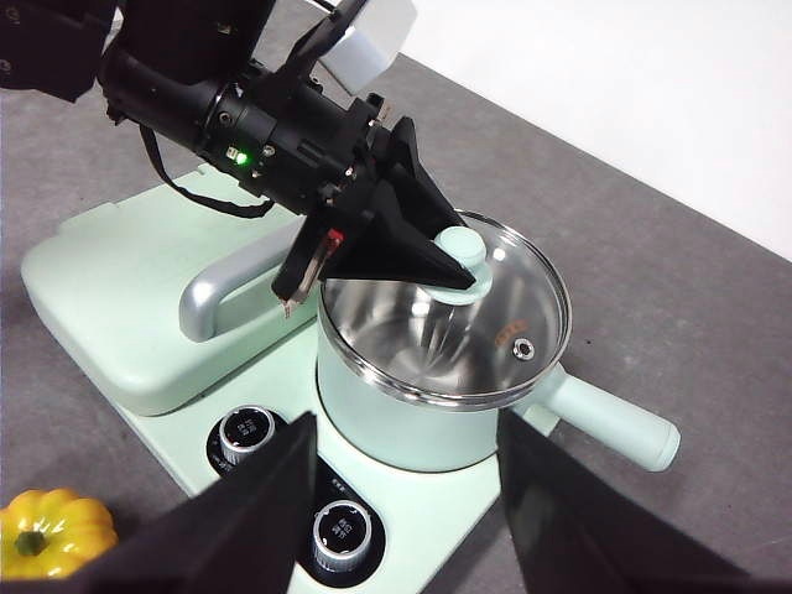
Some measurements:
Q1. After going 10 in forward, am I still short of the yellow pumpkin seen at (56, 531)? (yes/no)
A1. No

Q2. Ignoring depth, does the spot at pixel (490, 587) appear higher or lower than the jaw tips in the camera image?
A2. The spot at pixel (490, 587) is lower in the camera image.

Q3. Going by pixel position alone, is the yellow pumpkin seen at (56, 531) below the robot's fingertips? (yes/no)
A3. Yes.

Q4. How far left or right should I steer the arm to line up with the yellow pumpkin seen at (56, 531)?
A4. To line the gripper up with the yellow pumpkin seen at (56, 531), it needs to move 0.197 m left.

